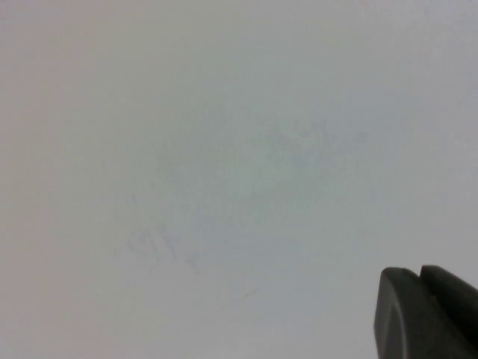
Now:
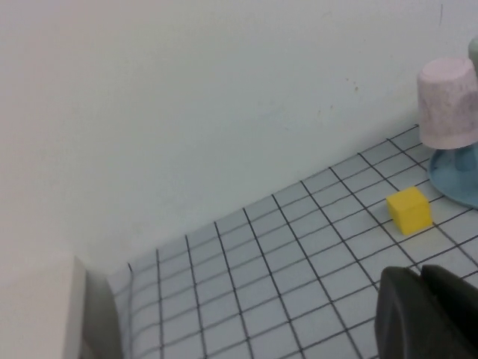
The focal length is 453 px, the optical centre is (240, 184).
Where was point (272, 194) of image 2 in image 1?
out of view
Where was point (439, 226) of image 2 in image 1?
out of view
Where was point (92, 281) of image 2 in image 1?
out of view
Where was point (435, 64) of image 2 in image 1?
out of view
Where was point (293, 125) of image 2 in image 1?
out of view
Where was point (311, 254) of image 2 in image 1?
out of view
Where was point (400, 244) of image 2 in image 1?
out of view
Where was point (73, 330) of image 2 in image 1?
out of view
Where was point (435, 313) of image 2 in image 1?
on the gripper
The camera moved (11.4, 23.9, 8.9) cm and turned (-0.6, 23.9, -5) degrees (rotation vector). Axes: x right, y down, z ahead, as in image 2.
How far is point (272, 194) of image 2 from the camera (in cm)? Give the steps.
In image 1: out of view, so can't triangulate
Depth ≈ 76.9 cm
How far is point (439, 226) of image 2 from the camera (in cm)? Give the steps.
In image 1: out of view, so can't triangulate
Depth ≈ 56.3 cm
